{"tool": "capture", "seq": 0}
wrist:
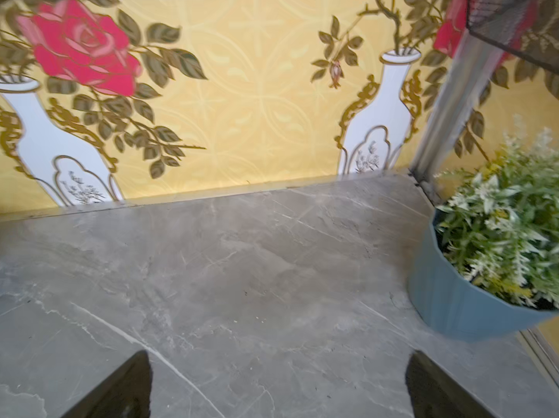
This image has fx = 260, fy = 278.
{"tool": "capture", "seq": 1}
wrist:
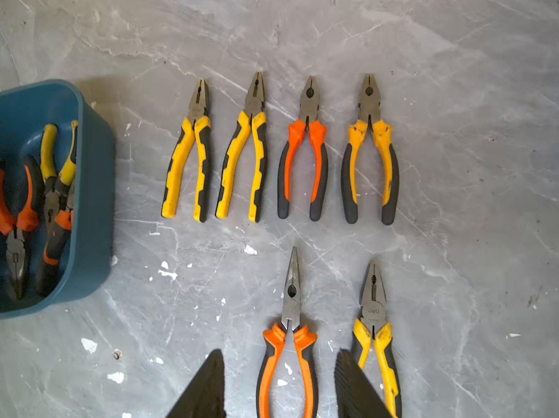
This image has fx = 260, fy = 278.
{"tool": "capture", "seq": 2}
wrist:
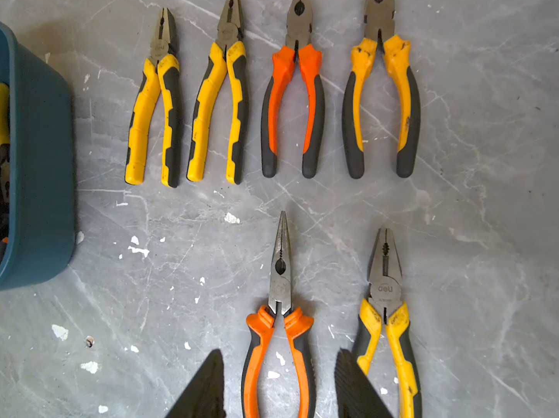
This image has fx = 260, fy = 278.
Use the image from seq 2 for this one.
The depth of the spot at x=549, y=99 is 8.2 inches.
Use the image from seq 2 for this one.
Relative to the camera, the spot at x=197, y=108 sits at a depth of 9.6 inches.
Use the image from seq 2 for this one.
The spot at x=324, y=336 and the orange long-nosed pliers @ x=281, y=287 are 2.0 inches apart.
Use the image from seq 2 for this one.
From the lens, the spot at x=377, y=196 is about 8.6 inches away.
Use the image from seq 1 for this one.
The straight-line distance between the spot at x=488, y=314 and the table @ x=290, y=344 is 7.6 inches.
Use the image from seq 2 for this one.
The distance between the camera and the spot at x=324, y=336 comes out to 8.3 inches.
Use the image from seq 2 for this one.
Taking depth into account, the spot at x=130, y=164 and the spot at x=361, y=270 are 9.0 inches apart.
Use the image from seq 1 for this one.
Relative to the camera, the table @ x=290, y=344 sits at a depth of 10.4 inches.
